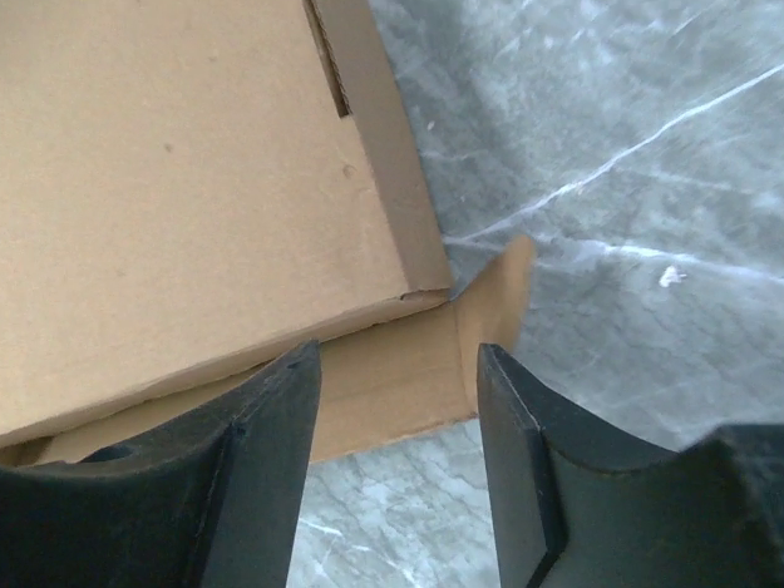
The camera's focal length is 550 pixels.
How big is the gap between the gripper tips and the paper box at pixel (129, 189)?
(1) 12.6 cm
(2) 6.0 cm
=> (1) 12.6 cm
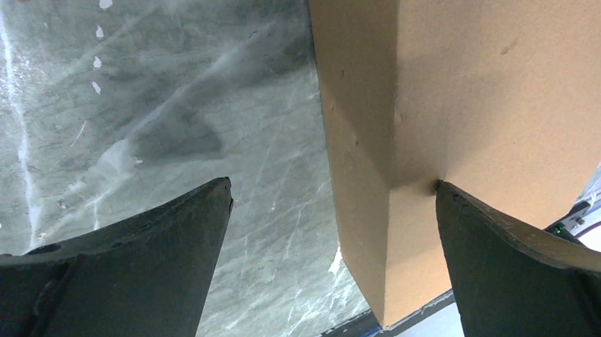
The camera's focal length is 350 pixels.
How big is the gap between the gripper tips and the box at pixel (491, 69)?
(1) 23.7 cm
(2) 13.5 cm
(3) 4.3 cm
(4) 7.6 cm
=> (4) 7.6 cm
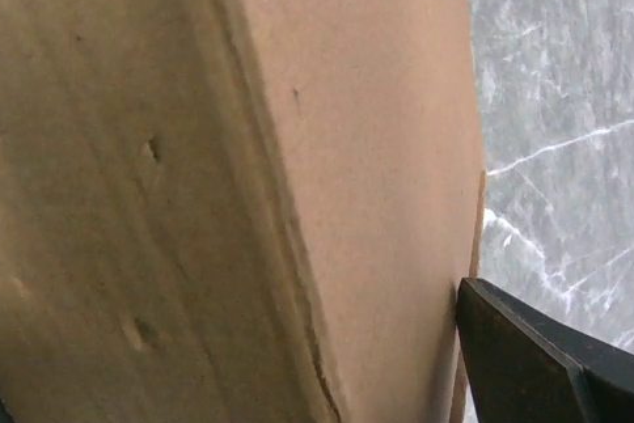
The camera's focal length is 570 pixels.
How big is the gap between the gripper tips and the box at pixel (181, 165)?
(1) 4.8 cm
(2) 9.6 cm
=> (2) 9.6 cm
